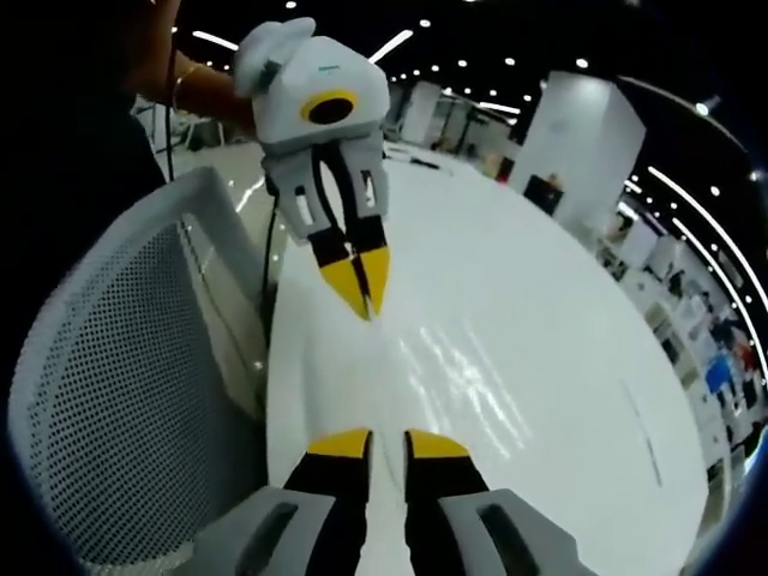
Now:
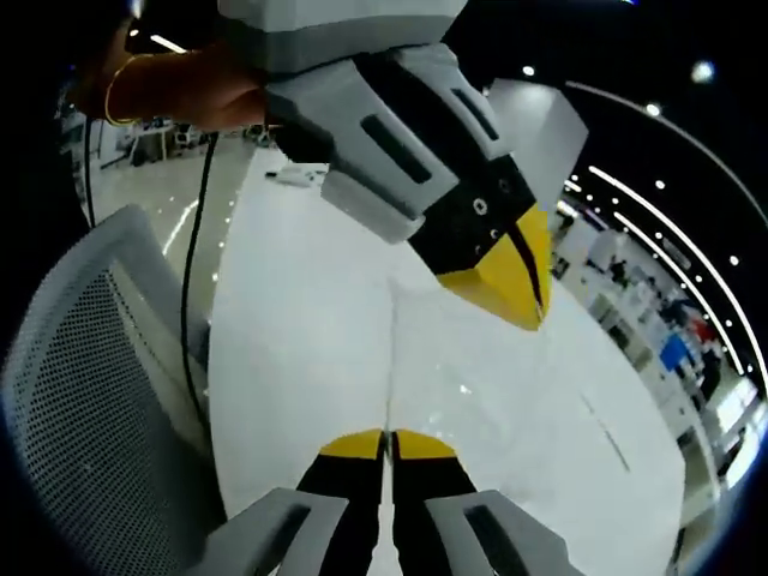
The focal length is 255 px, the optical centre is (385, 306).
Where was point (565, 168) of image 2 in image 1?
[624, 168]
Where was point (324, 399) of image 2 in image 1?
[386, 374]
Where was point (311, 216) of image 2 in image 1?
hidden
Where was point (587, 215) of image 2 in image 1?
[647, 218]
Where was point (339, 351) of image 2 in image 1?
[404, 329]
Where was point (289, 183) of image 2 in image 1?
hidden
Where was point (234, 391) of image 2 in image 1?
[296, 360]
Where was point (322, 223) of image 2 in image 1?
[388, 210]
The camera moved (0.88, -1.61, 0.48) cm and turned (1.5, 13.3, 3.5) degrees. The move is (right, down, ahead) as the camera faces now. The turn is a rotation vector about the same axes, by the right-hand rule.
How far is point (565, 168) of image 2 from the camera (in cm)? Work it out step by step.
Same point in image 1: (624, 168)
Lens distortion: too large to triangulate
Depth ≈ 223.9 cm
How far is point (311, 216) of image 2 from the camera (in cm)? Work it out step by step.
Same point in image 1: hidden, so can't triangulate
Depth ≈ 54.4 cm
